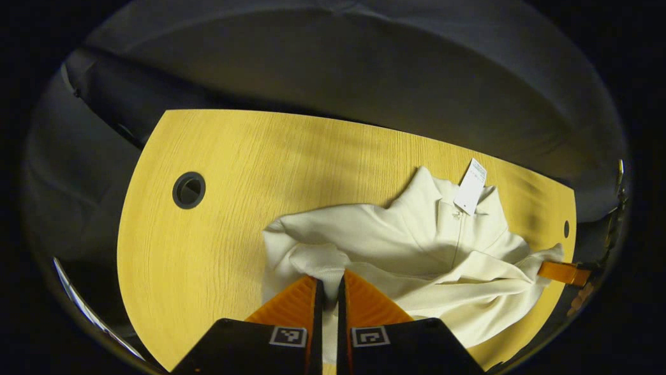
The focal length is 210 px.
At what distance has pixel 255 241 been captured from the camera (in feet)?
0.727

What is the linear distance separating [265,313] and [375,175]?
216 mm

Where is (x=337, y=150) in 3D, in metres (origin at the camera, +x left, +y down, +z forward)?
(-0.006, -0.056, 0.267)

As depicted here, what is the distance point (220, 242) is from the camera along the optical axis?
0.218 m

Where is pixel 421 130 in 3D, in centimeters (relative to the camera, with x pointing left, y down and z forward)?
(-13.1, -9.6, 27.1)

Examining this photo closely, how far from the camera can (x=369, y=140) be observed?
0.274 meters

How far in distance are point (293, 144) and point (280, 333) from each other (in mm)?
248

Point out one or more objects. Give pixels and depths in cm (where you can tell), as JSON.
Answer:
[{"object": "white tag", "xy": [471, 178]}, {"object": "cream garment", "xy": [413, 243]}, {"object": "yellow wood-grain worktop", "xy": [209, 243], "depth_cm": 21.6}]

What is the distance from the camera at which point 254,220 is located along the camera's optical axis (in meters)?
0.231

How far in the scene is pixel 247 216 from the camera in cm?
23.1

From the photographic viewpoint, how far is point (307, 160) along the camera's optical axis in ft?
0.857

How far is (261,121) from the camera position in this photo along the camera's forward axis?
0.282 m

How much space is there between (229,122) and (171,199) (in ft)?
0.534

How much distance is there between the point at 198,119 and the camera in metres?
0.283

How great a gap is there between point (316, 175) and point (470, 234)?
235mm
